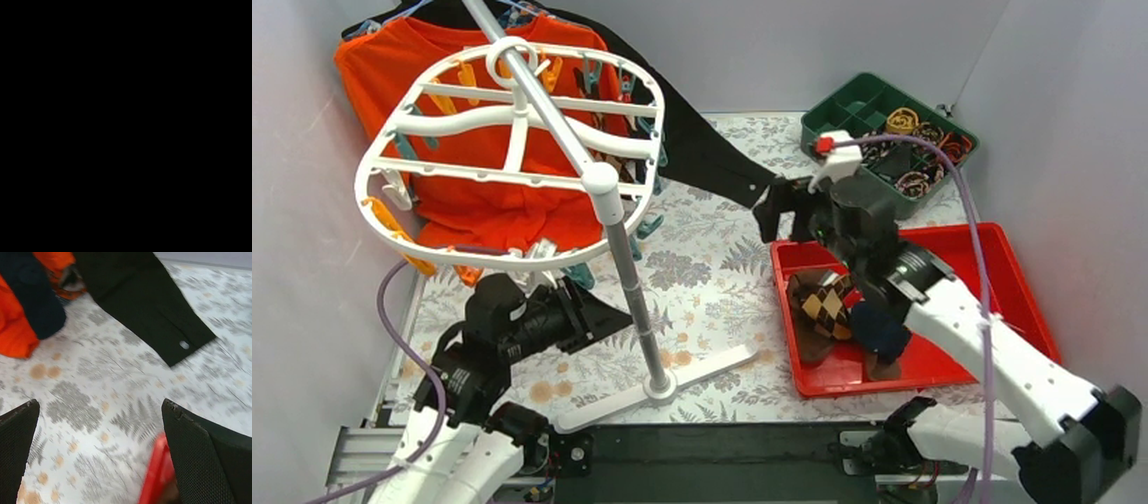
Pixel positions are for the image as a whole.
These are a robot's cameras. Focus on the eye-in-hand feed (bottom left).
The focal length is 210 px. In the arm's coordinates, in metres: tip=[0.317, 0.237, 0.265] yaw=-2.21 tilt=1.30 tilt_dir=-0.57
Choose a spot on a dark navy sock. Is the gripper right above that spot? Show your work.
Dark navy sock: at (32, 294)
Spot straight below the gripper: (134, 444)
Offset right in the picture ~ -0.126 m
Offset up in the picture ~ 0.202 m
Picture right, in the arm's axes = (cos(yaw), sin(yaw)) = (cos(-2.21), sin(-2.21)) = (-0.597, -0.803)
Picture up, in the arm's axes = (-sin(yaw), cos(yaw)) = (0.803, -0.597)
Move = offset right * picture right + offset up * picture up = -0.126 * (-0.597, -0.803) + 0.202 * (0.803, -0.597) = (0.237, -0.019) m
Target = tip + move = (0.317, 0.237) + (0.237, -0.019) = (0.554, 0.218) m
Length of the move = sqrt(0.237**2 + (-0.019)**2) = 0.238 m
Lined up (within 0.02 m)? 0.238 >= 0.02, so no
